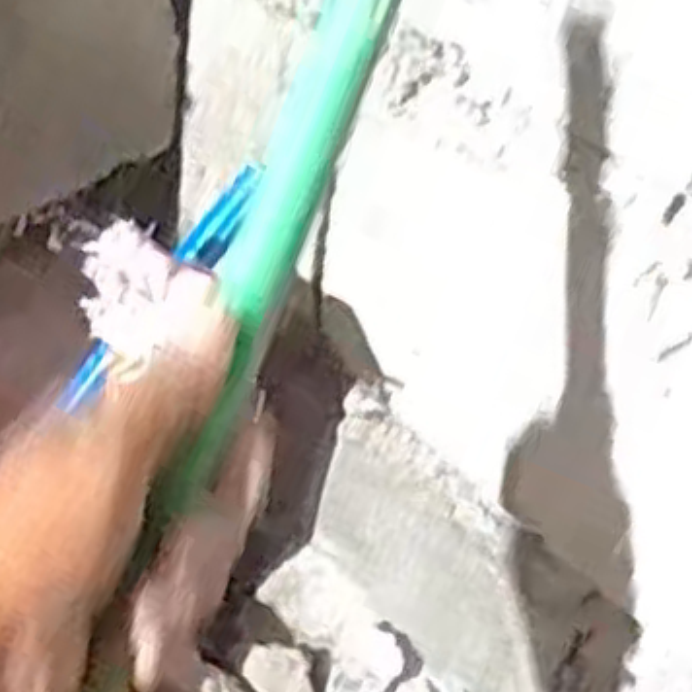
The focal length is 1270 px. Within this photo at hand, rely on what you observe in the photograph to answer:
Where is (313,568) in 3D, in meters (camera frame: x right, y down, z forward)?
(-0.020, 0.143, 0.804)

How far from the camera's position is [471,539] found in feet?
2.232

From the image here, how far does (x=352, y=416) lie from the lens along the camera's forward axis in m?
0.710

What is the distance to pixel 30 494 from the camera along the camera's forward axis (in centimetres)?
34.0

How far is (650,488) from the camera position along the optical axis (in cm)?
56.3

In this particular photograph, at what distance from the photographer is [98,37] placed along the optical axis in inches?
24.45

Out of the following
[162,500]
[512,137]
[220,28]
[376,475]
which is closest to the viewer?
[162,500]

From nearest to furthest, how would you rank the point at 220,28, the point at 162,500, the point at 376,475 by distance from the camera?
the point at 162,500
the point at 220,28
the point at 376,475

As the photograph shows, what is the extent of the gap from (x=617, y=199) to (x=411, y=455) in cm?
23.6

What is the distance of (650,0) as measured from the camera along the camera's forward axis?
0.462 meters

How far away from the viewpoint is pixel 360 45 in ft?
1.259

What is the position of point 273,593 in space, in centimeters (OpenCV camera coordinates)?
(-4.7, 16.1, 81.2)

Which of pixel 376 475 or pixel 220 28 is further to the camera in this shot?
pixel 376 475

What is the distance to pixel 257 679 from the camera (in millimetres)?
749

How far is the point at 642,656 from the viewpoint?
629 mm

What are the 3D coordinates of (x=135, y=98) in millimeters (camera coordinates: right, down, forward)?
(-109, -127, 661)

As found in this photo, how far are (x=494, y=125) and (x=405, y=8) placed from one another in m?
0.061

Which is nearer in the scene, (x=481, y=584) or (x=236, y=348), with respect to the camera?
(x=236, y=348)

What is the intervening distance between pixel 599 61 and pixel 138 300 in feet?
0.741

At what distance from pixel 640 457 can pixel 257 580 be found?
1.071ft

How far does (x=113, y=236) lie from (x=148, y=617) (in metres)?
0.249

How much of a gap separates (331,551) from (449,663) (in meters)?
0.104

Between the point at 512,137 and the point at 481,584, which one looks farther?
the point at 481,584
